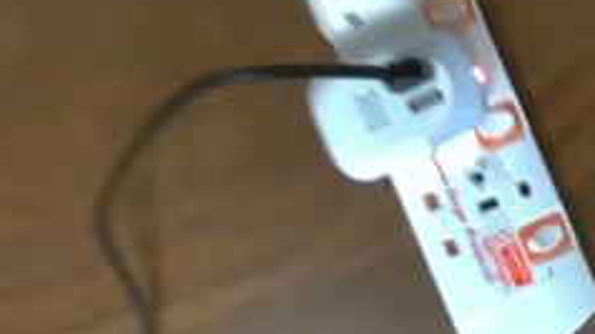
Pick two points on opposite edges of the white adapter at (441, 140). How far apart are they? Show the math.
True span: about 8.2 cm
Endpoints: (355, 178), (521, 107)
Span in pixels = sqrt((521 - 355)^2 + (178 - 107)^2) = 181 px
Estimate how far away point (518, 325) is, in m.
0.361
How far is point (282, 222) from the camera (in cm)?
39.9
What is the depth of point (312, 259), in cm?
39.8
